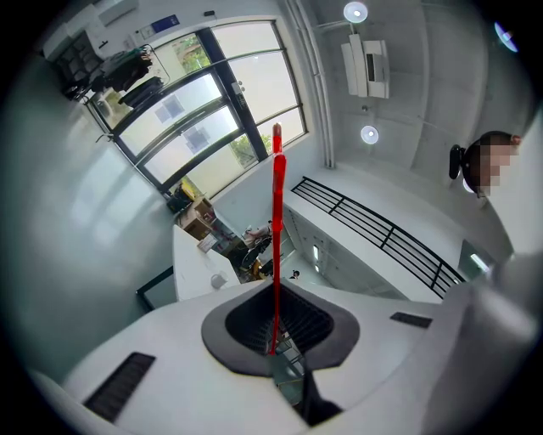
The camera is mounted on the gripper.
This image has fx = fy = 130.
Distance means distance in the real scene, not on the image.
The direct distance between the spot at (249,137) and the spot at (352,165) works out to 3.58m.
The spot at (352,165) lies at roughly 3.98m from the camera.
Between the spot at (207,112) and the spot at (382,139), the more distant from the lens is the spot at (382,139).
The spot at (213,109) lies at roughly 2.16m from the camera.
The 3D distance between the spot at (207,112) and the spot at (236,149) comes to 1.12m.
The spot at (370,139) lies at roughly 2.74m from the camera.
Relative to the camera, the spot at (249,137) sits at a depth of 2.94m.
